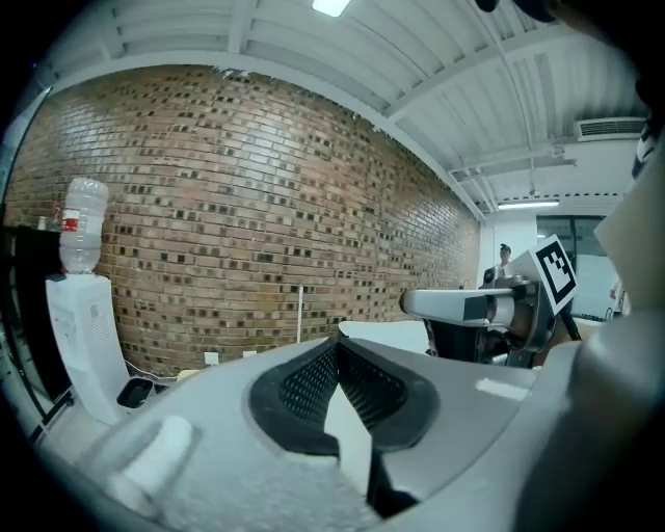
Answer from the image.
Question: is the surface at column 212, row 177 behind the surface at column 419, row 190 depth-wise
Answer: no

Question: What's the distance from my viewpoint to the surface at column 356, row 124, in cm? A rough figure will do.
Answer: around 114 cm

Question: Is the surface at column 467, row 236 nearer to the camera than the surface at column 302, row 330, or the other way round?
Answer: the surface at column 302, row 330

Question: Quick check: how far is the surface at column 467, row 236 from the surface at column 356, row 124, in cm? A rough figure will do.
Answer: around 279 cm

Question: How far into the scene is the surface at column 310, row 157, counting from the camera, in cm? A rough figure will do.
Answer: around 98 cm

Question: Range to the surface at column 317, row 338, in cm? A rough figure will do.
Answer: around 109 cm

Question: Could you tell me how far apart the surface at column 310, row 157 and the surface at column 419, row 190 really are, in cm? A rough figure will do.
Answer: around 130 cm

Question: Please determine how far apart the surface at column 317, row 338 and the surface at column 212, row 177 are. Measure in cm. A rough figure will do.
Answer: around 126 cm

